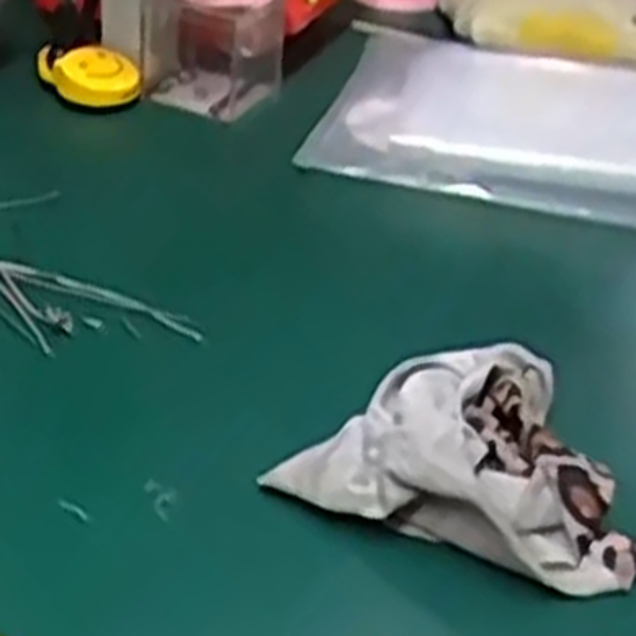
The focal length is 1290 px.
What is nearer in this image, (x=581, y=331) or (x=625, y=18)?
(x=581, y=331)

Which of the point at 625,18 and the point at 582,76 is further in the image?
the point at 625,18

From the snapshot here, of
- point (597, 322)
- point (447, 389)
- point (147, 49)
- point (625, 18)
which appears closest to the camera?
point (447, 389)

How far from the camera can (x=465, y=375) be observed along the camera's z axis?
45.7 centimetres

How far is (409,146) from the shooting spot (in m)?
0.62

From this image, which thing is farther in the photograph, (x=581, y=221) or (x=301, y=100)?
(x=301, y=100)

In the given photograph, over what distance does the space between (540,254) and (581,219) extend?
0.097ft

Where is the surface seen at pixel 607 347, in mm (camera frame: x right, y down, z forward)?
(122, 12, 556)

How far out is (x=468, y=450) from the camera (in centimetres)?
39.6

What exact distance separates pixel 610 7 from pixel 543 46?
9.4 cm

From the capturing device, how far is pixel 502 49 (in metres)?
0.71

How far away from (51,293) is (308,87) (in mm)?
275

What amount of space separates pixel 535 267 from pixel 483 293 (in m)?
0.03

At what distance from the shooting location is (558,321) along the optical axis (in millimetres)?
565

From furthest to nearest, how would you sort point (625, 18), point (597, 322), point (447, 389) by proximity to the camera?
point (625, 18) > point (597, 322) > point (447, 389)

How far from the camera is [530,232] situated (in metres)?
0.57

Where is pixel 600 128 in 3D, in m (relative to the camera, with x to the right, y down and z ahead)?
(0.143, -0.096, 0.669)

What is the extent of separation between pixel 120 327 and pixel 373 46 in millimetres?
338

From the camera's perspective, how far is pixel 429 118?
2.264 feet

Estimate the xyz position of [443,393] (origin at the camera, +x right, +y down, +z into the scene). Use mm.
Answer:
(43, 26, 447)

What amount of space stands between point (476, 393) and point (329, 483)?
0.229 feet

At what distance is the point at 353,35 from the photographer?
799 mm

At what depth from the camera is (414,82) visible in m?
0.71
